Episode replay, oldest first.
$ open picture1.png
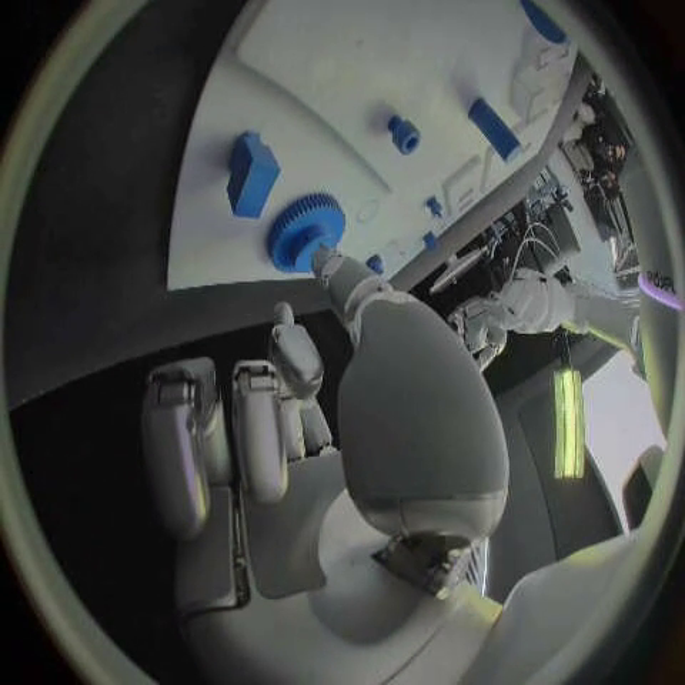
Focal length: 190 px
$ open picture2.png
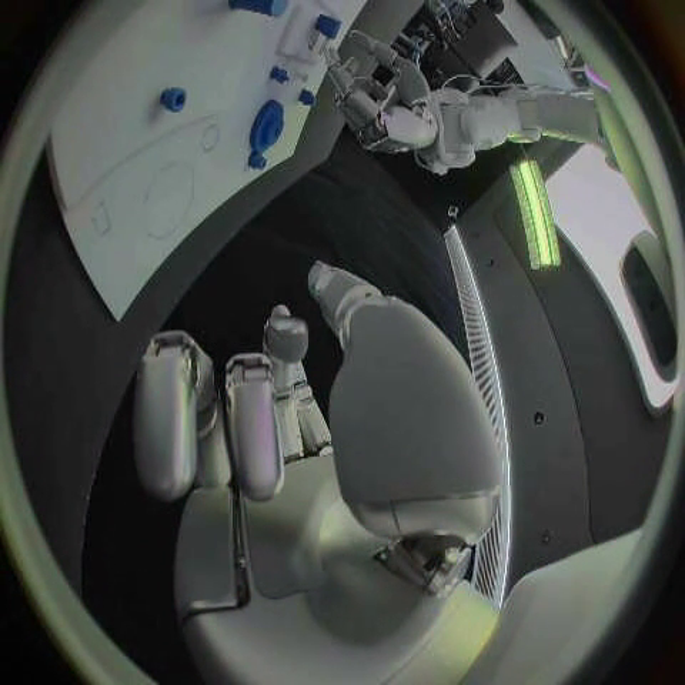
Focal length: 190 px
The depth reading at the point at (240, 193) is 25.1 centimetres.
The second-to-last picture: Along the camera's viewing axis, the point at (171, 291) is 10.6 centimetres out.
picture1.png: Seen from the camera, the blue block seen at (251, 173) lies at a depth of 5.4 centimetres.
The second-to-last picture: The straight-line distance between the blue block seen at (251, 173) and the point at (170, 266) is 7.8 centimetres.
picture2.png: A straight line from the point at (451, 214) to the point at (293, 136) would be 302.8 centimetres long.
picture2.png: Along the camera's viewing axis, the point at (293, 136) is 27.5 centimetres out.
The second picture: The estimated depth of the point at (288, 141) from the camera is 27.8 centimetres.
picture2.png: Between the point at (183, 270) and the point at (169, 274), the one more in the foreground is the point at (169, 274).
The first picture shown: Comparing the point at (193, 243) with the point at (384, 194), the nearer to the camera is the point at (193, 243).
